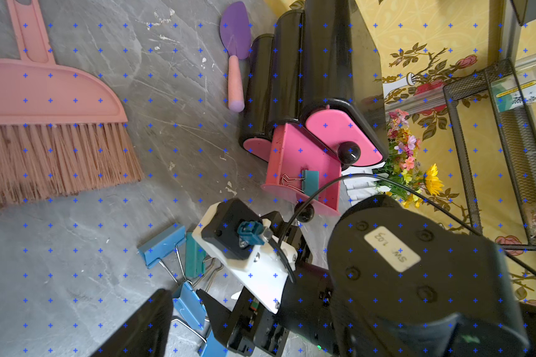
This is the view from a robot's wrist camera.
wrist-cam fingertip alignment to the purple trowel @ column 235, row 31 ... Left 0.9 inches / up 5.7 inches
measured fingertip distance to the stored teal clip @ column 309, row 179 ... 11.1 inches
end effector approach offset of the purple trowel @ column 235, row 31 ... 15.4 inches
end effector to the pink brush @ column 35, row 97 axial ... 5.3 inches
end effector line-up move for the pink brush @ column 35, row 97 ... Left 7.4 inches / up 2.6 inches
